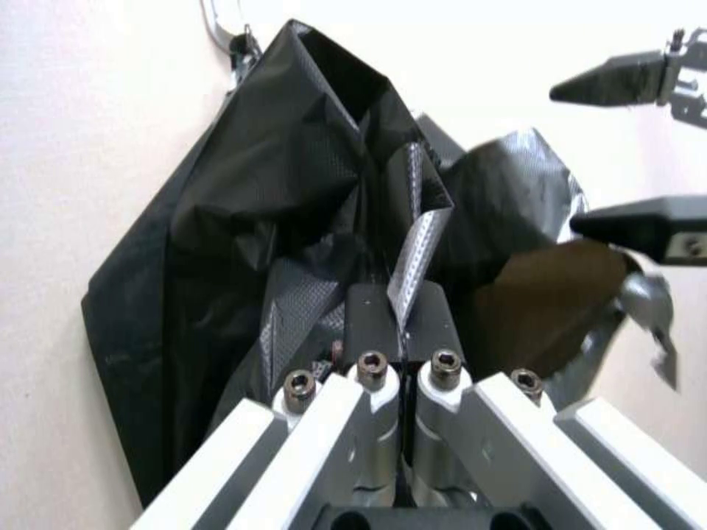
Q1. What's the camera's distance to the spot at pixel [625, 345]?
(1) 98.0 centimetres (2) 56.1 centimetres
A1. (2)

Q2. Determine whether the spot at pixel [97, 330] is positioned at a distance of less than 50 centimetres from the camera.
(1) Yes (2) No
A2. (1)

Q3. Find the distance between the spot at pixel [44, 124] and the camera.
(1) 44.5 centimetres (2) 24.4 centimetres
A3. (2)

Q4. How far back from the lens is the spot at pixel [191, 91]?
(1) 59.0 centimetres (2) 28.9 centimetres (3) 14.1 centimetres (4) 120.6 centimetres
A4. (2)

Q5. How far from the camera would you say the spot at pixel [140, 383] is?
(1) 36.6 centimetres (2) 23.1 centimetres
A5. (2)

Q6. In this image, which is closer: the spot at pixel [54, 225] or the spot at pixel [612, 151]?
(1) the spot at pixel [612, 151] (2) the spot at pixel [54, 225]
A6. (2)

